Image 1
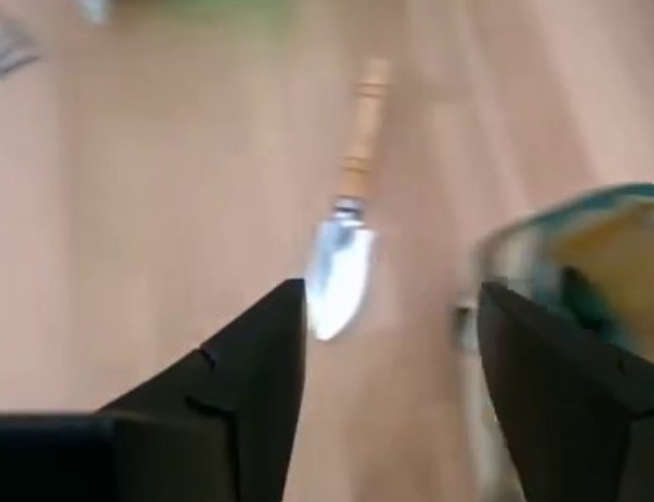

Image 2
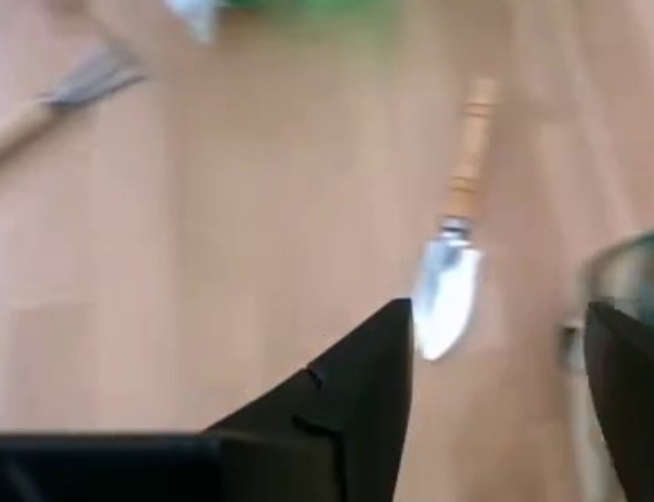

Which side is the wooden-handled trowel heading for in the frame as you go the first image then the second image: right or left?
right

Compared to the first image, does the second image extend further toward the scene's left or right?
left

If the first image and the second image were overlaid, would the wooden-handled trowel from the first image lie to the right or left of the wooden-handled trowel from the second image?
left

